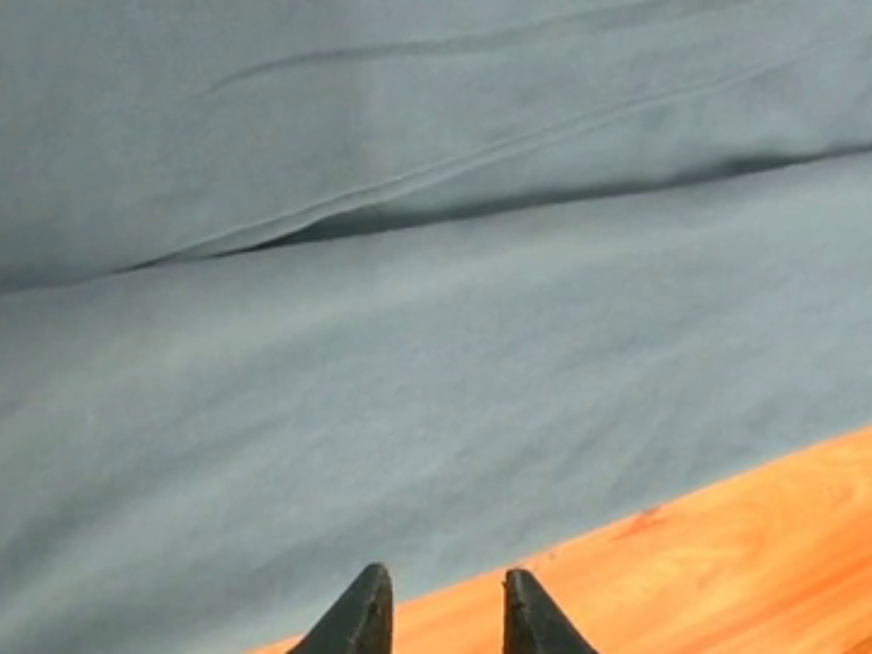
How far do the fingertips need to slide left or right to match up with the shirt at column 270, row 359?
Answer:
4.3 centimeters left
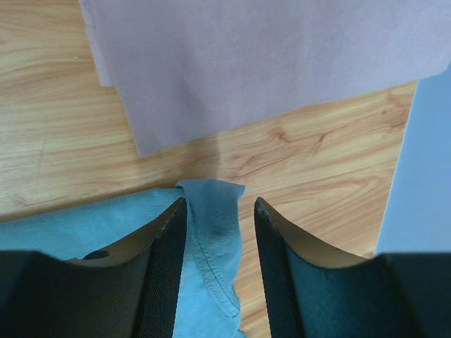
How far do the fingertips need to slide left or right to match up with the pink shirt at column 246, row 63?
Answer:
1.4 centimeters right
